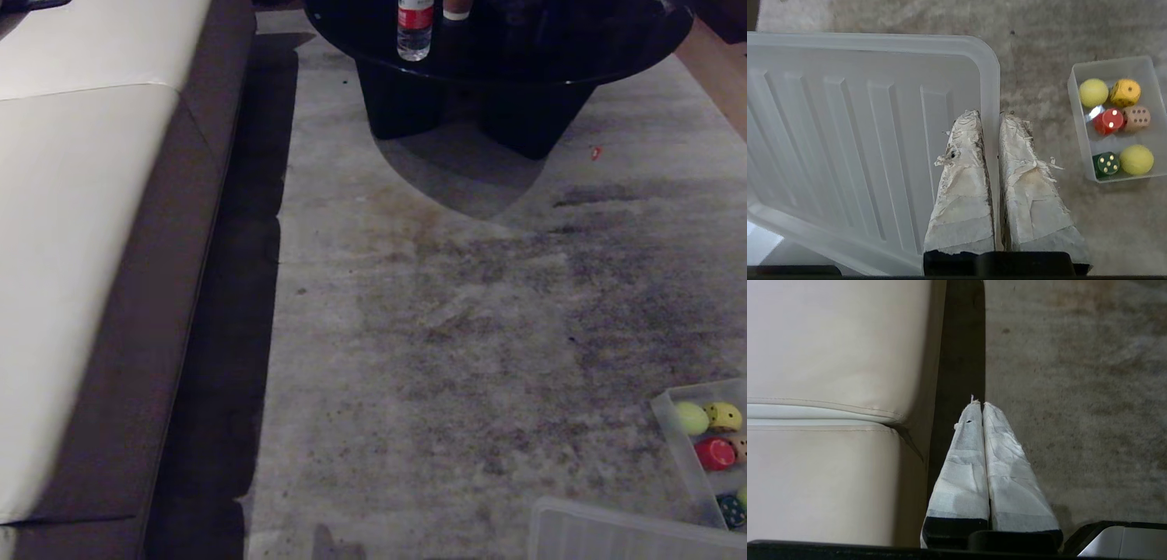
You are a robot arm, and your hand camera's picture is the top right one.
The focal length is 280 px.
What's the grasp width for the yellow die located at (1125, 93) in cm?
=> 6.2cm
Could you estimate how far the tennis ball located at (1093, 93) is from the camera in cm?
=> 62.4cm
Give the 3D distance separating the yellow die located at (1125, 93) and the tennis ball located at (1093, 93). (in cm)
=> 7.2cm
